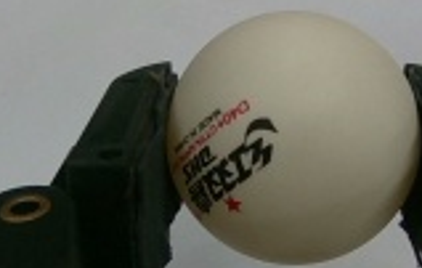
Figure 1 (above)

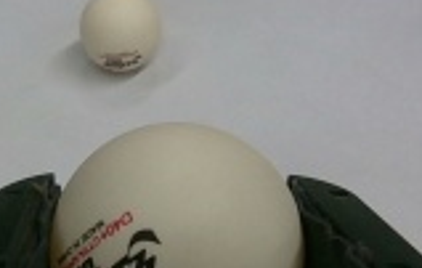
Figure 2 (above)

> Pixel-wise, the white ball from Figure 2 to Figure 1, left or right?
right
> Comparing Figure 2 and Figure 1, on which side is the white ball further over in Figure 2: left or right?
left
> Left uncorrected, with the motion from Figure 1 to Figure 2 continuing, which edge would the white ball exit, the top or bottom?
bottom
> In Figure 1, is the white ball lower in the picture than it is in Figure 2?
no
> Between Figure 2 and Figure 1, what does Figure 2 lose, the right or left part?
left
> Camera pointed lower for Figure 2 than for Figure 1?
no
